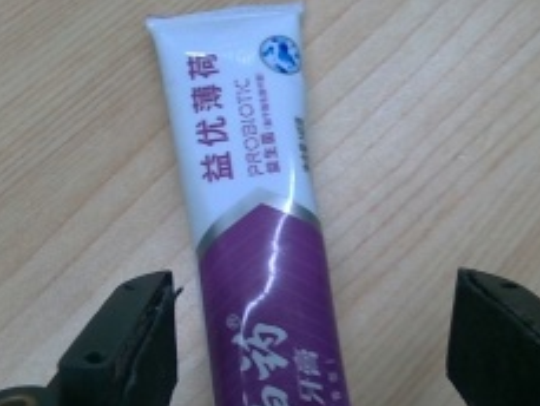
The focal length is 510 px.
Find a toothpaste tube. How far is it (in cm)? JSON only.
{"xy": [229, 48], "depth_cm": 14.2}
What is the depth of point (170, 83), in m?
0.141
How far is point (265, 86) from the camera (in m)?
0.139
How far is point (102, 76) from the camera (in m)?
0.156
